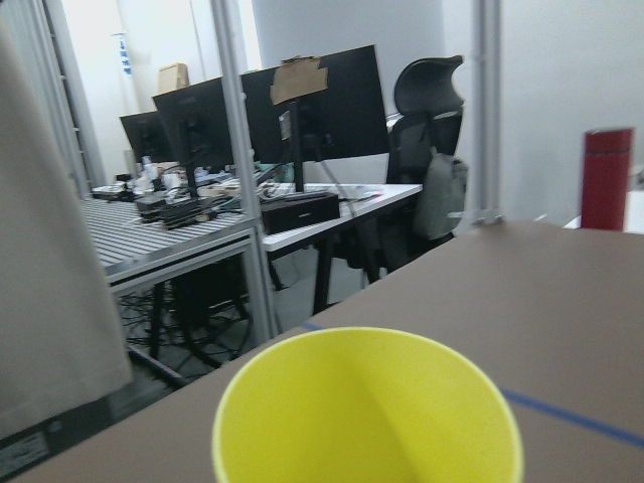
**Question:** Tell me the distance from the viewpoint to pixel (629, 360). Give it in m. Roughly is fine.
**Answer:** 0.35m.

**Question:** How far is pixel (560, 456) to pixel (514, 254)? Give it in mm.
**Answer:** 348mm.

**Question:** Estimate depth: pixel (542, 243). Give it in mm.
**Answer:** 611mm.

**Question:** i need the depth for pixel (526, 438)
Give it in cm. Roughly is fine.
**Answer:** 29cm.

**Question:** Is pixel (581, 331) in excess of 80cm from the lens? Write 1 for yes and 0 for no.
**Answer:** 0

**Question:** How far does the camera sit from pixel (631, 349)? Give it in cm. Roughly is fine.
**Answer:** 36cm.

